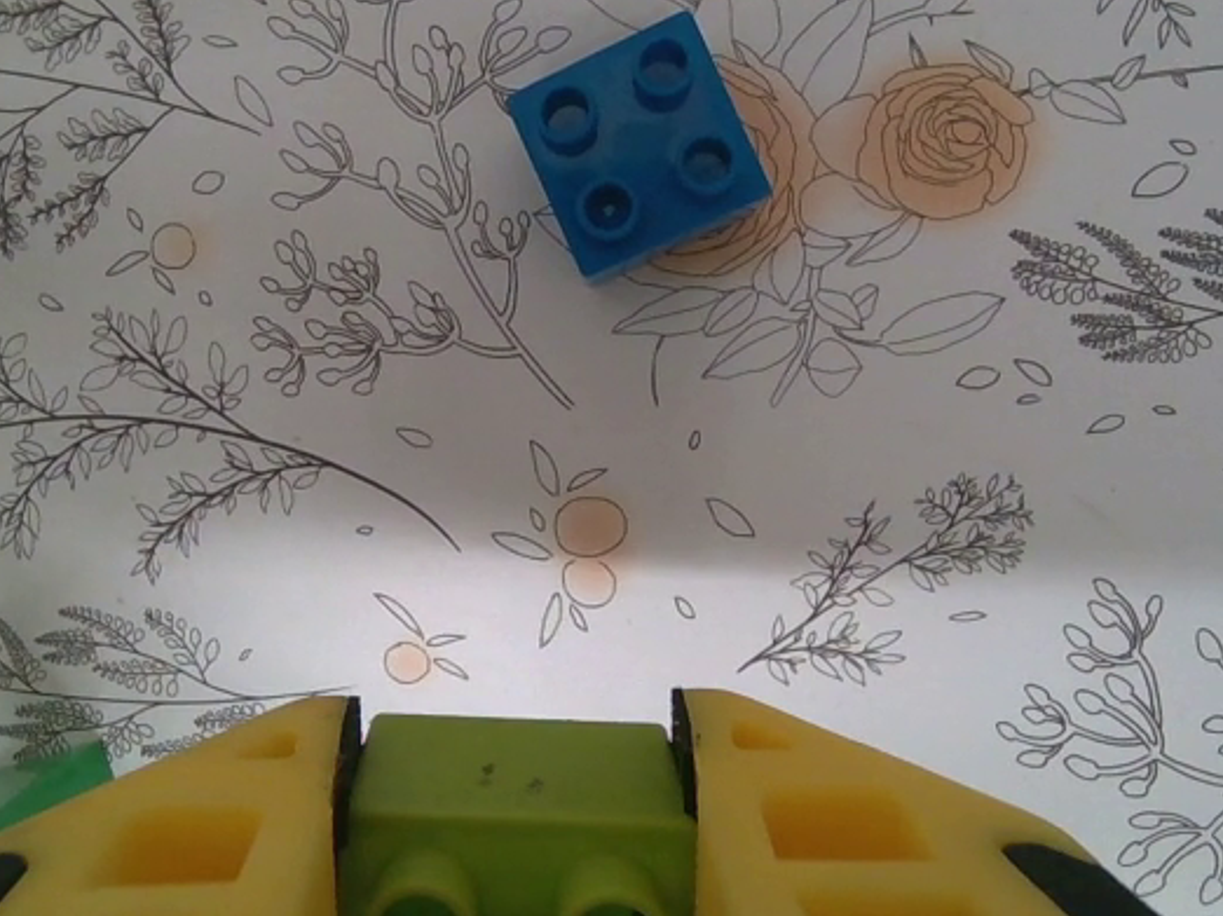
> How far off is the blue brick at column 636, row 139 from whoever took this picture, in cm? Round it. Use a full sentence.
Seen from the camera, the blue brick at column 636, row 139 lies at a depth of 14 cm.
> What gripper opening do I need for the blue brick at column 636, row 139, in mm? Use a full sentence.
Side to side, the width of the blue brick at column 636, row 139 is about 31 mm.
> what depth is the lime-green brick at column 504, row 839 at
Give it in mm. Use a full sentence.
Seen from the camera, the lime-green brick at column 504, row 839 lies at a depth of 77 mm.
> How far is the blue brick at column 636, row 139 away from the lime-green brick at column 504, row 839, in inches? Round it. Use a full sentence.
The distance separating the blue brick at column 636, row 139 and the lime-green brick at column 504, row 839 is roughly 4 in.
